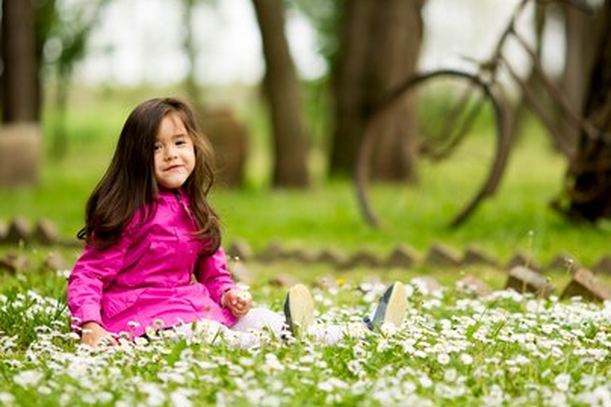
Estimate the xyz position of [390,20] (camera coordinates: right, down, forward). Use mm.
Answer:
(1037, -2222, 12937)

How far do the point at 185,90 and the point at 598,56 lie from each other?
20.9 metres

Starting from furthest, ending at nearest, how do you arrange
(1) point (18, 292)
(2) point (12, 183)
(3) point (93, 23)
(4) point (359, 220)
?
(3) point (93, 23) → (2) point (12, 183) → (4) point (359, 220) → (1) point (18, 292)

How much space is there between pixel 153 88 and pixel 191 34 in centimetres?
242

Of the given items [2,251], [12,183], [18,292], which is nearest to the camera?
[18,292]

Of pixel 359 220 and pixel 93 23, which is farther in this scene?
pixel 93 23

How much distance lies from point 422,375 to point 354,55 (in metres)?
10.3

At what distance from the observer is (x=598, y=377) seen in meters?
3.34

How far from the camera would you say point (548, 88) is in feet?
24.4

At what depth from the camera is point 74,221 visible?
8921 millimetres

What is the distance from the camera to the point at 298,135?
1300cm

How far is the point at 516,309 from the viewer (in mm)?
4734

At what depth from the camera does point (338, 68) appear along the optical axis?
13666mm

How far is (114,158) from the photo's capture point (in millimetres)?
4223

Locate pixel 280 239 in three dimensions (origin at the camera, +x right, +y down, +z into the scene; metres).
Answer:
(-0.18, 0.27, 7.94)

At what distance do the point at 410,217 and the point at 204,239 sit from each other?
4762 mm

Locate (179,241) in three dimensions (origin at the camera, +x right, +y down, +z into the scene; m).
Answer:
(-0.50, 0.15, 4.22)

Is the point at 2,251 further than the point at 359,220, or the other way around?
the point at 359,220

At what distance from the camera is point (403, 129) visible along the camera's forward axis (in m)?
13.3

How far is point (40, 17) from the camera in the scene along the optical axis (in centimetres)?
1630

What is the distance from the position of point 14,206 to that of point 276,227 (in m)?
3.12

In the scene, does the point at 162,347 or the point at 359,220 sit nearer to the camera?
the point at 162,347

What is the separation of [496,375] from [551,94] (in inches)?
173
